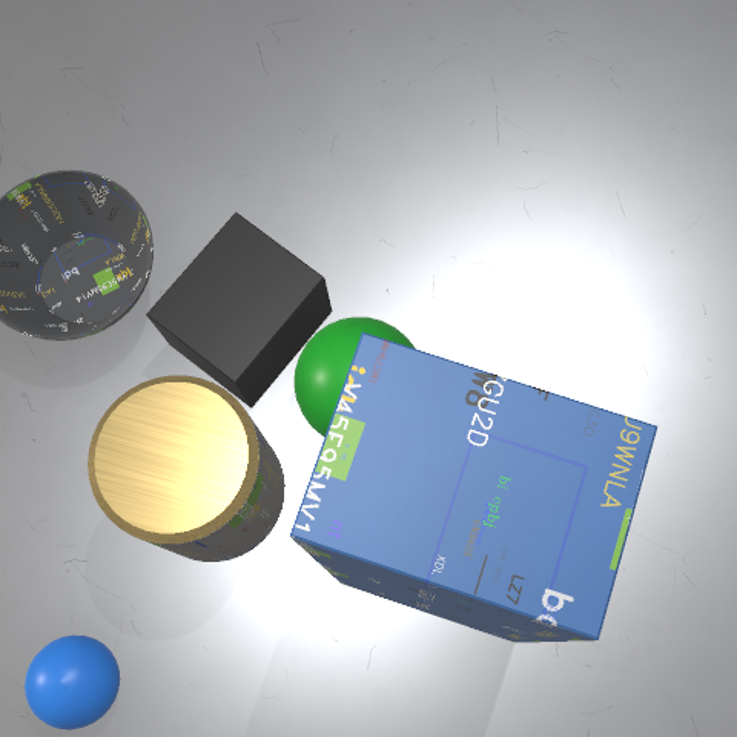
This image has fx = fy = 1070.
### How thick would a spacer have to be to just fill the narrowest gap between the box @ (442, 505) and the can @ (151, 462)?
41 millimeters

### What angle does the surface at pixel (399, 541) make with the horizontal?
0°

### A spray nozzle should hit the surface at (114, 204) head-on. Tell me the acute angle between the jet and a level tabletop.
25°

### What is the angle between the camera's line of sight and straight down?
15°

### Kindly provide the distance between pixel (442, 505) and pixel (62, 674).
273 millimeters

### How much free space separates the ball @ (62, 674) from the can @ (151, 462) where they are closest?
55 millimeters

